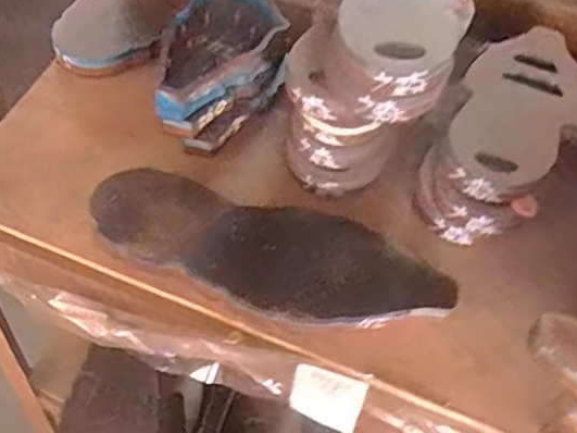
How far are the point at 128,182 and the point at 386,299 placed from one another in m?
0.22

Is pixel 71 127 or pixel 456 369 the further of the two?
pixel 71 127

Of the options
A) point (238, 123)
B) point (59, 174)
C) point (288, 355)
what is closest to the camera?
point (288, 355)

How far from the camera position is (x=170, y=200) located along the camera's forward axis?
1.765 feet

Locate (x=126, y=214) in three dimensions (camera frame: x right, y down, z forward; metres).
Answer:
(-0.131, -0.002, 0.526)

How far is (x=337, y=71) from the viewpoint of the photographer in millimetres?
529

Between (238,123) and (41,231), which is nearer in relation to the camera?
(41,231)

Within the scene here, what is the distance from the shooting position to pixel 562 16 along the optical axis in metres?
0.70

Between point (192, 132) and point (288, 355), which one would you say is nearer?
point (288, 355)

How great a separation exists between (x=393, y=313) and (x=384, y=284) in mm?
26

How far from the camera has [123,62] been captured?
658 millimetres

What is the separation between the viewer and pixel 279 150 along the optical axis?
0.63 meters

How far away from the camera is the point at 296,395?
0.51 meters

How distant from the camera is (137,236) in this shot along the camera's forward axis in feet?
1.70

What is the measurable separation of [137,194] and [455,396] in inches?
11.24

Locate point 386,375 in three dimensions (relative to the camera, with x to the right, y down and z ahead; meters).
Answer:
(0.069, 0.118, 0.503)

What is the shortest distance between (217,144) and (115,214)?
13.0cm

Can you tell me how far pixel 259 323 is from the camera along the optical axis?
49.4 cm

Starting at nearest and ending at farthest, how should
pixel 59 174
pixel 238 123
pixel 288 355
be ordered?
pixel 288 355 < pixel 59 174 < pixel 238 123

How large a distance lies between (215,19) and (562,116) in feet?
0.98

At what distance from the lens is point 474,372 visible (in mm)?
518

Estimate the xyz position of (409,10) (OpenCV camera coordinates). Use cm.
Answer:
(8.1, -14.7, 53.1)

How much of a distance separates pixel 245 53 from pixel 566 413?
36.6 cm
